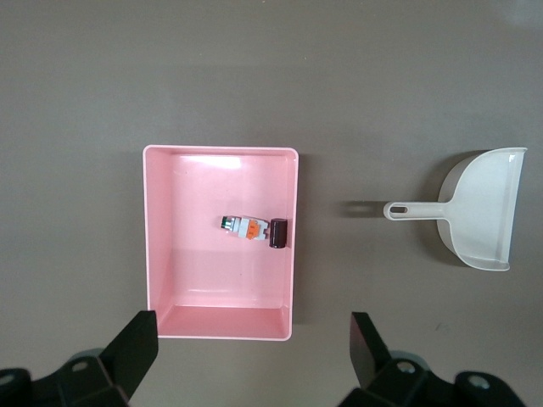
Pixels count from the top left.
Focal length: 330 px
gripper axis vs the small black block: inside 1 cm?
no
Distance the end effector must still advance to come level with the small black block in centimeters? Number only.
43.9
